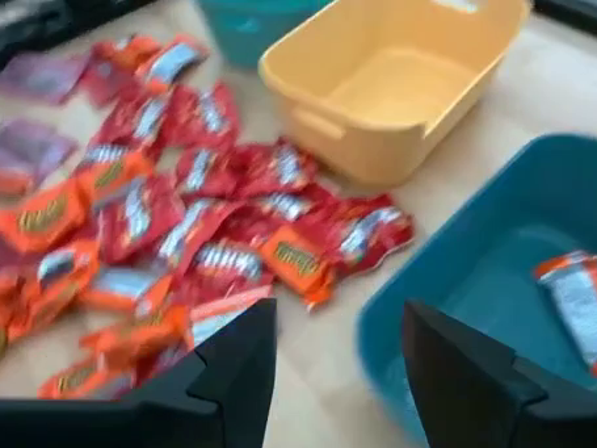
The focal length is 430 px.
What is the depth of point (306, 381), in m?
0.269
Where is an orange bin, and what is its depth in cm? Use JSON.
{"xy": [379, 71], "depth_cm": 42.9}
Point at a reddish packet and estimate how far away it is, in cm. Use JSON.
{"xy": [204, 122], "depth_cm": 40.7}
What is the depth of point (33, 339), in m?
0.306
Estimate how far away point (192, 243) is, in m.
0.308
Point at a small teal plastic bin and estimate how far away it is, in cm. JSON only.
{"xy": [549, 210], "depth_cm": 29.2}
